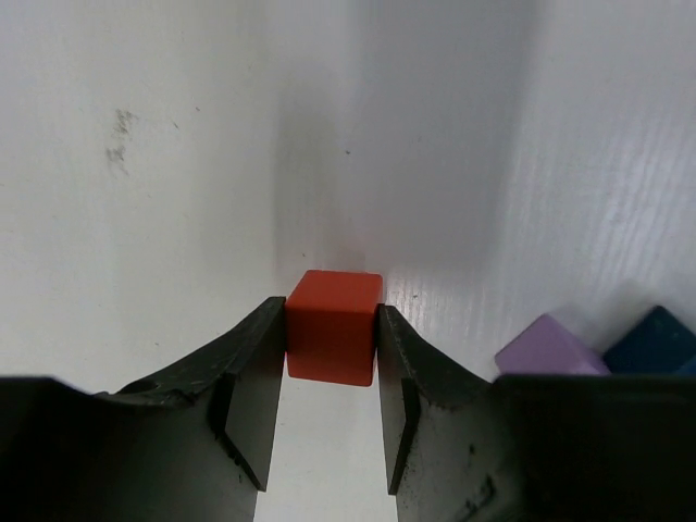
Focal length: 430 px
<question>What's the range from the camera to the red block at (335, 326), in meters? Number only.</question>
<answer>0.136</answer>
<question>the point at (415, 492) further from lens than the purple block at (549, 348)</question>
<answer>no</answer>
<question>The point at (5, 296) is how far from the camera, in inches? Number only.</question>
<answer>8.4</answer>
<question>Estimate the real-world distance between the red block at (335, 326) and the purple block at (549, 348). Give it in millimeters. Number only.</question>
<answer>86</answer>
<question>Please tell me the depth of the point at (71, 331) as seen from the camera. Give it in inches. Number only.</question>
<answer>8.5</answer>
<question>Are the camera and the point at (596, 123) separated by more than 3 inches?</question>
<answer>yes</answer>
